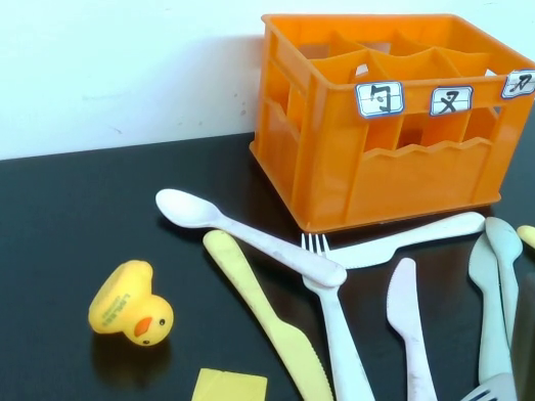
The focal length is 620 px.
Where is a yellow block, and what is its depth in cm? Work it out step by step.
Position in the image: (217, 385)
Edges: (195, 384), (266, 384)
Apparent span = 266 - 195 = 71 px
True span ≈ 3.7 cm
Distance from the camera = focal length × true span / apparent span = 620 × 3.7 / 71 = 32.3 cm
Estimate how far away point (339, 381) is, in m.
0.38
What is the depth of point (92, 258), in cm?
44.0
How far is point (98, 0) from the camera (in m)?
0.50
